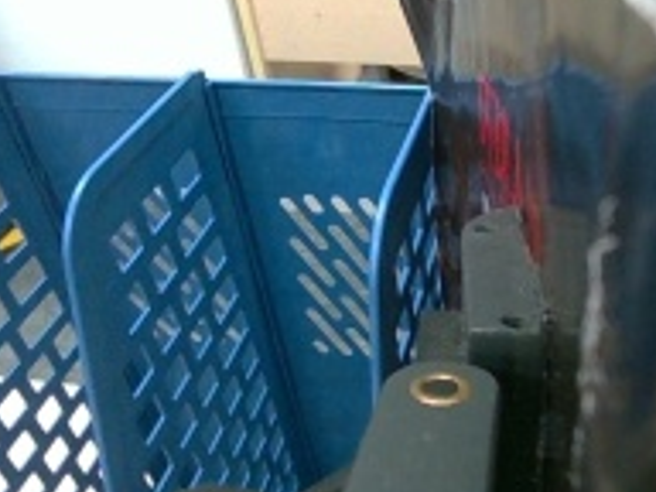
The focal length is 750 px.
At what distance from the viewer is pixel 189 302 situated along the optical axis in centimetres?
27.1

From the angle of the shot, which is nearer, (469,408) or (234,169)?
(469,408)

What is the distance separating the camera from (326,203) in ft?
0.921

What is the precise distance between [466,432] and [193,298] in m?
0.211

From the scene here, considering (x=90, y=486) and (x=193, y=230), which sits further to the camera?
(x=90, y=486)

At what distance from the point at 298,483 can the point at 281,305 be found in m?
0.107

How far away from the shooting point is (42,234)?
0.320m

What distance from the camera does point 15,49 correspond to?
1.637m

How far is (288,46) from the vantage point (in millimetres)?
1531

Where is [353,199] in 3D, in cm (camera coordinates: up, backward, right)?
(1.7, -27.6, 1.0)

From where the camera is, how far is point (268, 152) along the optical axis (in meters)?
0.272

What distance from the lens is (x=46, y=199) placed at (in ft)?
1.033

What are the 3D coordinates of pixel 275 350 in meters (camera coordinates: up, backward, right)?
(-0.045, -0.332, -0.021)

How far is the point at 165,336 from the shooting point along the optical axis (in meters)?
0.262

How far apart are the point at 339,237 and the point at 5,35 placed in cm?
153.5

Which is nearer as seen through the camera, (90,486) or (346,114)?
(346,114)

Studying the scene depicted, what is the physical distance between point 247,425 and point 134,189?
0.419 feet

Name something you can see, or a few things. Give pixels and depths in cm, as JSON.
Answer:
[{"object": "blue file rack", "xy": [97, 326], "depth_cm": 21.9}]
